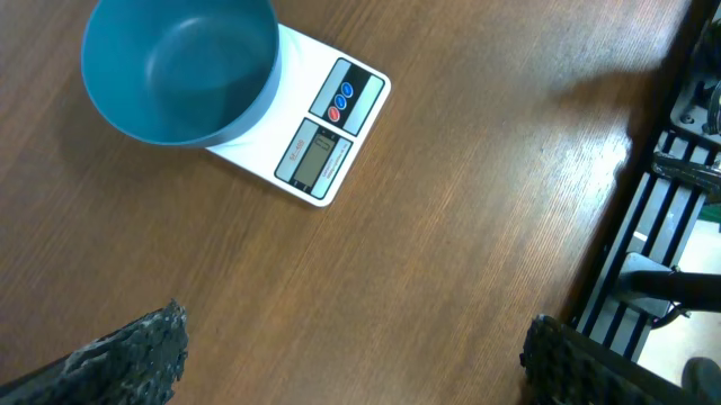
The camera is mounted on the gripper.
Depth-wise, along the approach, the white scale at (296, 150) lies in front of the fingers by 28.1 cm.
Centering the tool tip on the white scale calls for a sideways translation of 6.5 cm to the left.
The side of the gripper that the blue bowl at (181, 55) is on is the left.
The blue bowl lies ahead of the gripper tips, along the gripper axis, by 31.9 cm.
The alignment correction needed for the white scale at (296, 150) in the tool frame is 6.5 cm to the left and 4.1 cm down.
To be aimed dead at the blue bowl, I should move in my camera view up.
